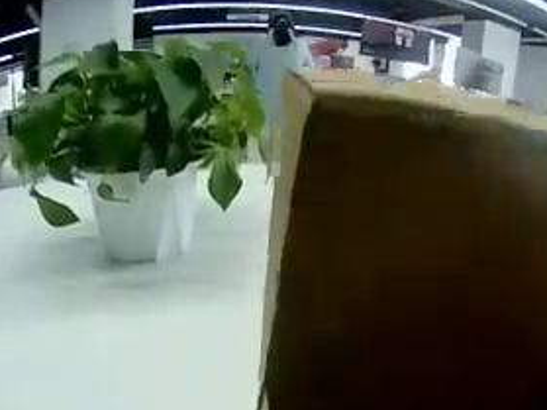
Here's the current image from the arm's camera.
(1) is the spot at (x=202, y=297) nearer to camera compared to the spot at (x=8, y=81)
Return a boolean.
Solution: true
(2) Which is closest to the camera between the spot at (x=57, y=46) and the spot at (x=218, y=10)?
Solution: spot at (x=57, y=46)
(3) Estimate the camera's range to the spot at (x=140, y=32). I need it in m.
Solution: 6.07
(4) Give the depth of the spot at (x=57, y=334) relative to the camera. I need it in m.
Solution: 0.38
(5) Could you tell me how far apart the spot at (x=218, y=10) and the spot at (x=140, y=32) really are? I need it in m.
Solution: 1.24
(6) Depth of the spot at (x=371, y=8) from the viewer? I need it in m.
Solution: 5.95
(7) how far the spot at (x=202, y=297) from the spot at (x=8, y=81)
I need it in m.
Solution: 5.94
